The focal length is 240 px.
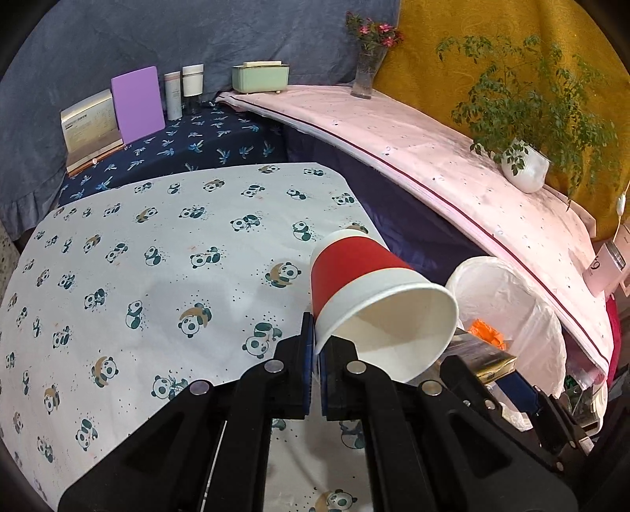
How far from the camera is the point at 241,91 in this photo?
0.68 meters

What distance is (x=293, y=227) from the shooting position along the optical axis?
30.2 centimetres

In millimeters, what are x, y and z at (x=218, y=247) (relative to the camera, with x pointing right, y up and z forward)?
(-112, 10, 264)

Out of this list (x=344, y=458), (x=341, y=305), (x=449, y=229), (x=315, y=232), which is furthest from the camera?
(x=449, y=229)

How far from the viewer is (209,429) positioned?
0.05 m

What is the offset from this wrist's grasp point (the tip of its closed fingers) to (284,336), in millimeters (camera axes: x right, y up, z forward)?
(-28, -36, 73)

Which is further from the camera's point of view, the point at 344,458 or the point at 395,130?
the point at 395,130

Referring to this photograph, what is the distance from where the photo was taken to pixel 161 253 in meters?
0.25

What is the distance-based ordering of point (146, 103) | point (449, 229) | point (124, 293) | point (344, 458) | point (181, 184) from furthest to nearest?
1. point (146, 103)
2. point (449, 229)
3. point (181, 184)
4. point (124, 293)
5. point (344, 458)

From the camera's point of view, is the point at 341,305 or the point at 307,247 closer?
the point at 341,305

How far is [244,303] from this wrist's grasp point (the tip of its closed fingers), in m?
0.11

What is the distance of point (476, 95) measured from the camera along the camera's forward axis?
0.46 metres

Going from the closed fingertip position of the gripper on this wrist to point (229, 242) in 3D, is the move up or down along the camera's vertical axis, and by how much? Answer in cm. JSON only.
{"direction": "up", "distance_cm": 5.0}

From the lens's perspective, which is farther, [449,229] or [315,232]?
[449,229]

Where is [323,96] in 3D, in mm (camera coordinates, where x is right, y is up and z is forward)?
(27, 596, 769)

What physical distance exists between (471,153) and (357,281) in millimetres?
753

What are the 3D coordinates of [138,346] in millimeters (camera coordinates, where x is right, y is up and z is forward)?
(-166, -85, 170)

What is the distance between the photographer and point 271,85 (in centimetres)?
69.8

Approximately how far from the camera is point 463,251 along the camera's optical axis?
18.54 inches

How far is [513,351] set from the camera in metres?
0.29

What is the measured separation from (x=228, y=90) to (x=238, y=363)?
98.5 centimetres

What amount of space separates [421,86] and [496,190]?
70.2cm

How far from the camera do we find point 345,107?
26.75 inches

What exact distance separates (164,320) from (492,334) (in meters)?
0.46

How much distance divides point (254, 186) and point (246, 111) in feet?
1.70

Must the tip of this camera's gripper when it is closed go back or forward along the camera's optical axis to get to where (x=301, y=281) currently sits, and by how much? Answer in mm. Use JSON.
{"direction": "forward", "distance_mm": 117}

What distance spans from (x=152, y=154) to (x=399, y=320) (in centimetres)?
66.5
